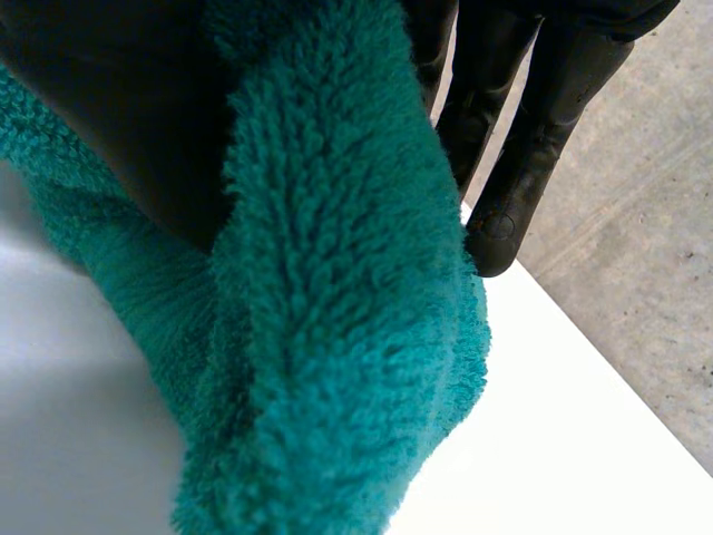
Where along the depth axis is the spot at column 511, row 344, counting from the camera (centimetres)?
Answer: That's 31.5 centimetres.
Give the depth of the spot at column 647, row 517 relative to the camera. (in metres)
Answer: 0.260 metres or so.
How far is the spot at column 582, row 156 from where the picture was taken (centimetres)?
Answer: Roughly 59.5 centimetres from the viewpoint.
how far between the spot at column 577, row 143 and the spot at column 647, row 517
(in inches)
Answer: Somewhere around 19.0 inches.
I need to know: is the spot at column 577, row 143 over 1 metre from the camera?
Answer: no
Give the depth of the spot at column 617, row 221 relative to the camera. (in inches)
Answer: Roughly 22.1 inches from the viewpoint.
